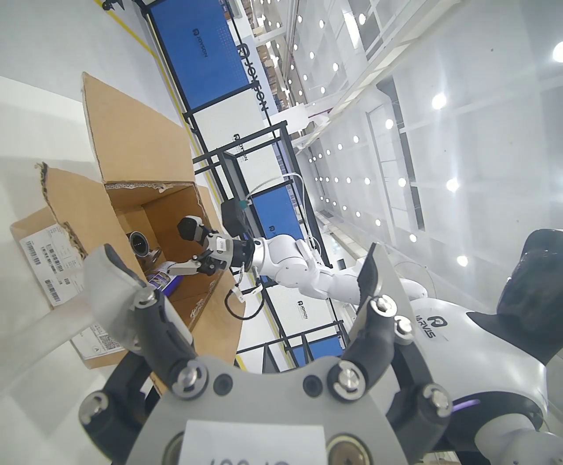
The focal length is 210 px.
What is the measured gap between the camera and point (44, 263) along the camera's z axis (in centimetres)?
25.8

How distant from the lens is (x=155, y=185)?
354mm

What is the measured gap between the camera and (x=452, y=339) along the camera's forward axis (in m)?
0.375

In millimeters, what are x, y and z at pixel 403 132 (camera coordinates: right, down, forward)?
(2950, -2261, 4463)

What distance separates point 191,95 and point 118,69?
1261 mm

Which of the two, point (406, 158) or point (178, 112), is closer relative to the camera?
point (178, 112)

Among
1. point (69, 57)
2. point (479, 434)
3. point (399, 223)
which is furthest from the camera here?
point (399, 223)

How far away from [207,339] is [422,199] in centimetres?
568.9

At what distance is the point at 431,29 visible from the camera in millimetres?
3355

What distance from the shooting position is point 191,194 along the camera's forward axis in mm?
526

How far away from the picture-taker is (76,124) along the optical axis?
16.01 inches

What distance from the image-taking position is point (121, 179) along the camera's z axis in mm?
256

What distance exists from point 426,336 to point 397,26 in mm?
5230

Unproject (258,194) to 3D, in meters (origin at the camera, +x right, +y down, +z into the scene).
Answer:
(-0.164, -0.645, 3.255)

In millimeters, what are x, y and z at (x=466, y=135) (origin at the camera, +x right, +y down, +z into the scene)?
(3554, -1803, 3534)

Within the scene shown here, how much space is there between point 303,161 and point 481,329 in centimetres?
656.9

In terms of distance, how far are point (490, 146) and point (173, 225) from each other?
5.084 metres

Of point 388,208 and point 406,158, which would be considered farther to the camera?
point 388,208

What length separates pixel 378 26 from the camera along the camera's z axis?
3.583m

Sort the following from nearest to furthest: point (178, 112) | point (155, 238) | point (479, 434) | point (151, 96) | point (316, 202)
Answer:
1. point (479, 434)
2. point (155, 238)
3. point (151, 96)
4. point (178, 112)
5. point (316, 202)

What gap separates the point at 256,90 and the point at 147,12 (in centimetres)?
178.4

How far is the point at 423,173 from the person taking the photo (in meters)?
4.422

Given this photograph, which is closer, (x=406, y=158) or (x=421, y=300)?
(x=421, y=300)
